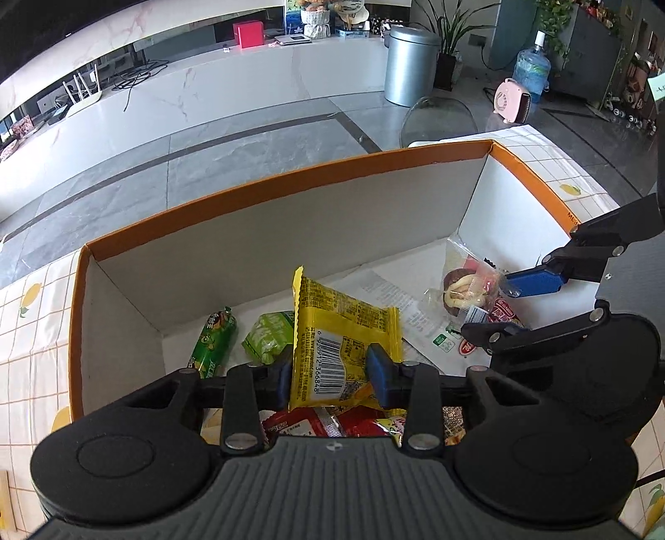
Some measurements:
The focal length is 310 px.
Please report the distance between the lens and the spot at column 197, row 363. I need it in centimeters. 19 cm.
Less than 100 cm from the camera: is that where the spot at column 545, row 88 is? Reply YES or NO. NO.
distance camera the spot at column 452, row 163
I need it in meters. 0.21 m.
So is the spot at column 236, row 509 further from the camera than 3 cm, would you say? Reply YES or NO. YES.
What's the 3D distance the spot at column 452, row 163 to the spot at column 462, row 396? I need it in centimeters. 18 cm.
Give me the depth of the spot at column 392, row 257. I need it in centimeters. 28 cm.
